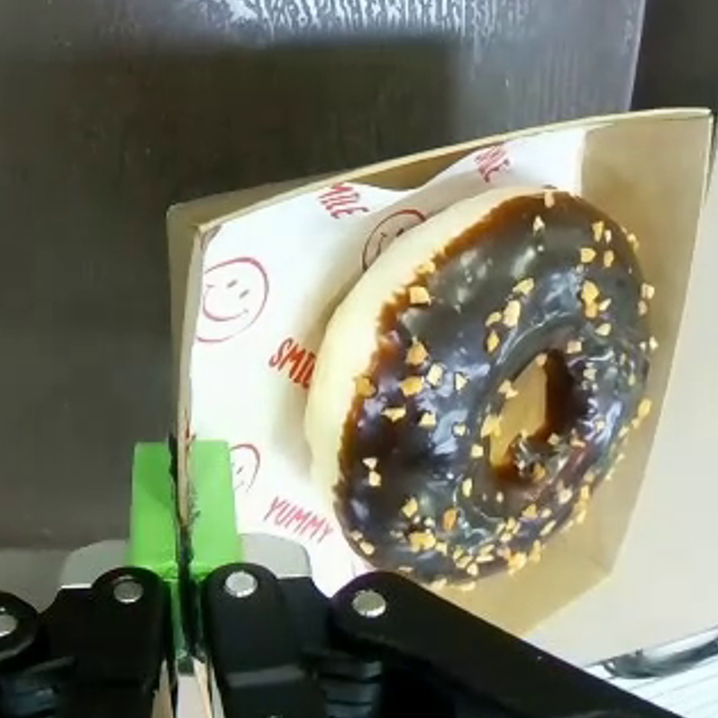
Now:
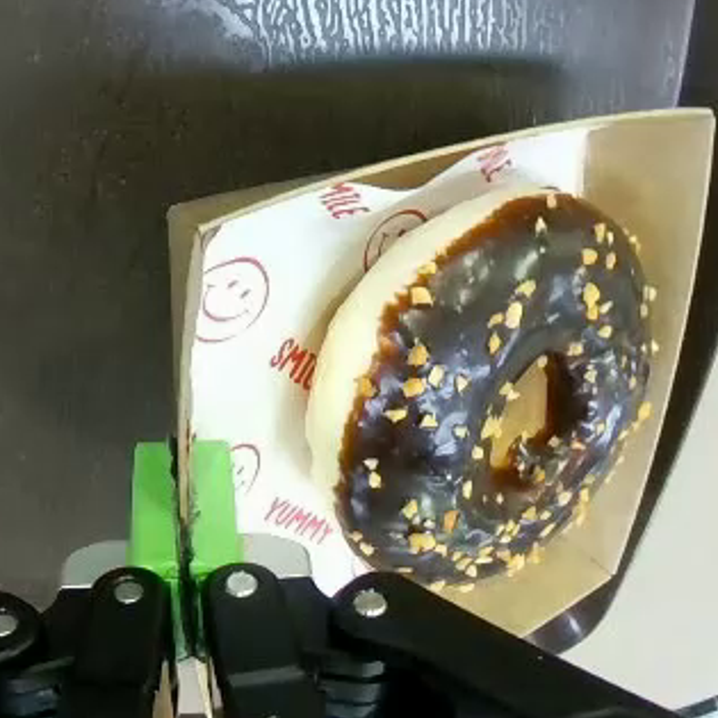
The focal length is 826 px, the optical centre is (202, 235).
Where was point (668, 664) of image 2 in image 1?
[667, 592]
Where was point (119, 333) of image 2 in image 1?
[147, 289]
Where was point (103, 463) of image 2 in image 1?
[136, 410]
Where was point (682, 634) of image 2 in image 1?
[678, 563]
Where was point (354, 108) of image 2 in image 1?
[347, 78]
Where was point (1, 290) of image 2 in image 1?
[40, 255]
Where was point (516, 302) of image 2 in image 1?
moved
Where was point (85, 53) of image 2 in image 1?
[109, 39]
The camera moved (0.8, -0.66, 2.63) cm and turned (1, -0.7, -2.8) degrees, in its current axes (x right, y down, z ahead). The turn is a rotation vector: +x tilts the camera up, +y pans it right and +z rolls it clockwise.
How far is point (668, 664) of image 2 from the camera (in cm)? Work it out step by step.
Same point in image 1: (667, 592)
Lens distortion: too large to triangulate
Depth by eye: about 31.6 cm
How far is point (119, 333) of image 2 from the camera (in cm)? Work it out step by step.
Same point in image 1: (147, 289)
Lens distortion: small
Corrected for the turn = (147, 289) rotated by (-1, 0.7, 2.8) degrees = (154, 301)
Disparity in x = 154 - 119 = 35 px
Pixels from centre = 154 - 202 = -48 px
Depth = (focal length * move right - pixels from centre * move ahead) / disparity = (826 * 0.8 - (-48) * 2.63) / 35 = (660.8 - (-126.24)) / 35 = 787.04 / 35 = 22.5 cm
